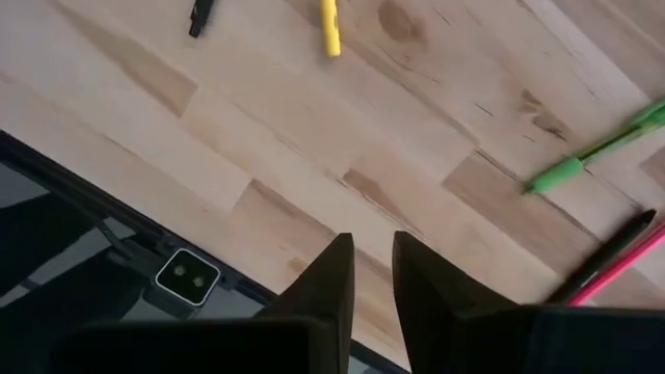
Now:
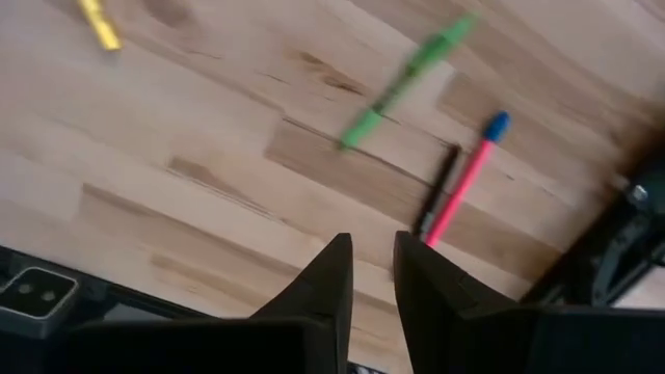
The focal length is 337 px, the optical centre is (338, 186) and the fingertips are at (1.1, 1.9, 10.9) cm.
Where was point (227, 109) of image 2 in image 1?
[421, 132]
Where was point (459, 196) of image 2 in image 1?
[631, 262]
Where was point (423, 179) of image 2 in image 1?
[598, 236]
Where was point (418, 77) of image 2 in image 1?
[638, 135]
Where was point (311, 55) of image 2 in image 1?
[531, 94]
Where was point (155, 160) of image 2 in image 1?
[330, 168]
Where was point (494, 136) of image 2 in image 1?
out of view
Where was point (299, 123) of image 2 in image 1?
[490, 158]
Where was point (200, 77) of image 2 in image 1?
[407, 96]
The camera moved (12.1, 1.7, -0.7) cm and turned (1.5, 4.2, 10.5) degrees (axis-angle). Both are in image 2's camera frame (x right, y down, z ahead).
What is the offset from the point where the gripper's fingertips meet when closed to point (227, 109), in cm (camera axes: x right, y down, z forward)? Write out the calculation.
Match in image 1: (421, 132)
Lens distortion: small
Corrected for the turn = (421, 132) rotated by (-1.5, -4.2, -10.5) degrees = (385, 130)
Shift in x = 385 - 227 = 158 px
Pixels from centre = 385 - 338 = 47 px
Depth = (focal length * move right - pixels from centre * move ahead) / shift = (337 * 12.1 - 47 * (-0.7)) / 158 = (4077.7 - (-32.9)) / 158 = 4110.6 / 158 = 26.0 cm
Right of the camera = (x - centre x) * depth / focal length = (227 - 338) * 26.0 / 337 = -8.6 cm
Down from the camera = (y - centre y) * depth / focal length = (109 - 186) * 26.0 / 337 = -5.9 cm
Offset = (right, down, depth) - fingertips = (-8.6, -5.9, 26.0) - (1.1, 1.9, 10.9) = (-9.7, -7.8, 15.1) cm
Would closing now pinch that exact spot? no
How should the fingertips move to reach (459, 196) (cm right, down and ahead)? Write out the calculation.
Match in image 1: (631, 262)
Lens distortion: small
Corrected for the turn = (631, 262) rotated by (-1.5, -4.2, -10.5) degrees = (600, 217)
Shift in x = 600 - 459 = 141 px
Pixels from centre = 600 - 338 = 262 px
Depth = (focal length * move right - pixels from centre * move ahead) / shift = (337 * 12.1 - 262 * (-0.7)) / 141 = (4077.7 - (-183.4)) / 141 = 4261.1 / 141 = 30.2 cm
Right of the camera = (x - centre x) * depth / focal length = (459 - 338) * 30.2 / 337 = 10.8 cm
Down from the camera = (y - centre y) * depth / focal length = (196 - 186) * 30.2 / 337 = 0.9 cm
Offset = (right, down, depth) - fingertips = (10.8, 0.9, 30.2) - (1.1, 1.9, 10.9) = (9.7, -1.0, 19.3) cm
Would closing now pinch that exact spot? no
